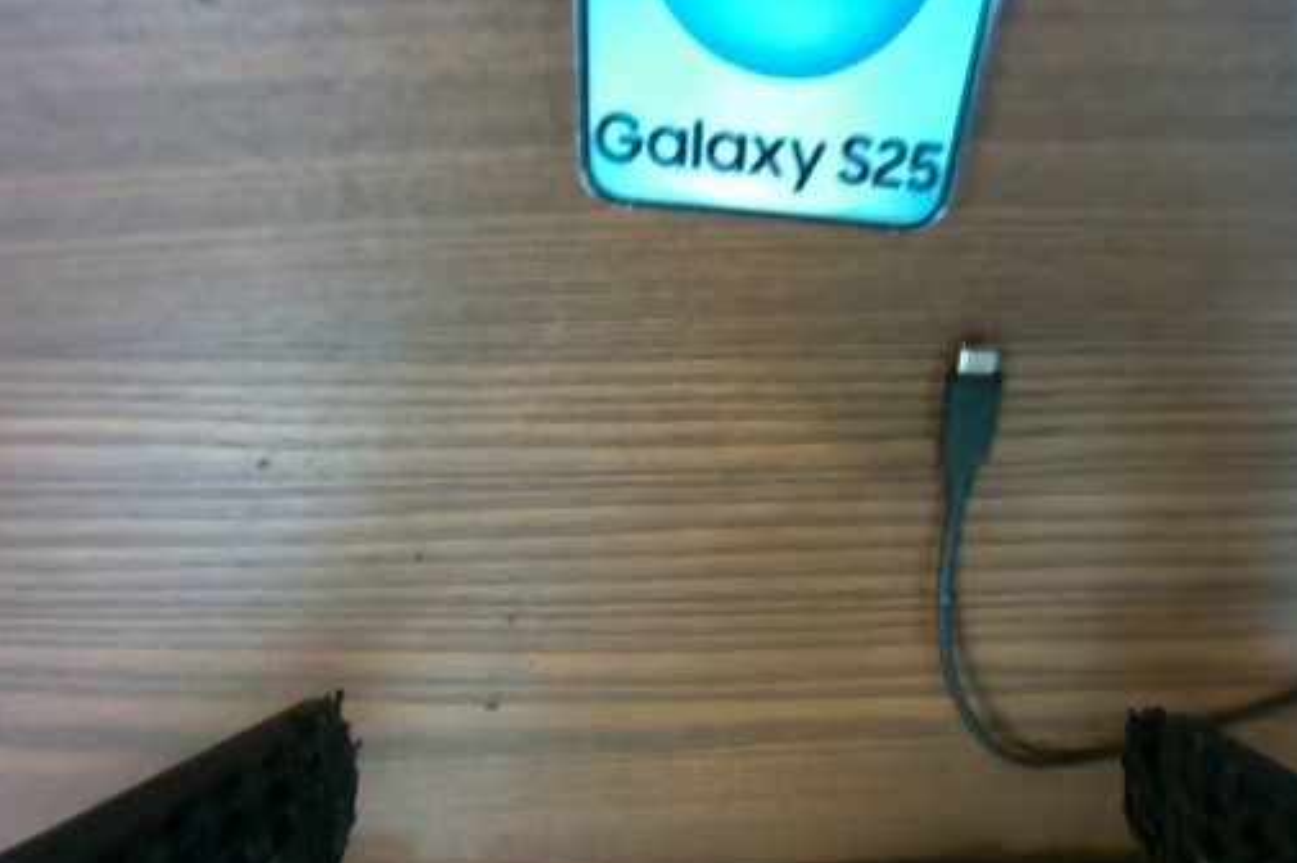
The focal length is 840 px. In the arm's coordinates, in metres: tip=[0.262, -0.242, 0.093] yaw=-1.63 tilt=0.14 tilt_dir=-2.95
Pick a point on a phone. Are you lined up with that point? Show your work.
Phone: pixel (782, 109)
Spot straight below the gripper: (738, 344)
Error right in the image ≈ 0.007 m
Error up in the image ≈ 0.051 m
Image right, in the arm's axes = (cos(yaw), sin(yaw)) = (cos(-1.63), sin(-1.63)) = (-0.059, -0.998)
Image up, in the arm's axes = (-sin(yaw), cos(yaw)) = (0.998, -0.059)
Move = error right × image right + error up × image up = 0.007 × (-0.059, -0.998) + 0.051 × (0.998, -0.059) = (0.050, -0.010) m
Target = tip + move = (0.262, -0.242) + (0.050, -0.010) = (0.312, -0.252) m
Distance to move = √(0.050² + (-0.010)²) = 0.051 m
Lined up (within 0.02 m)? 0.051 ≥ 0.02, so no
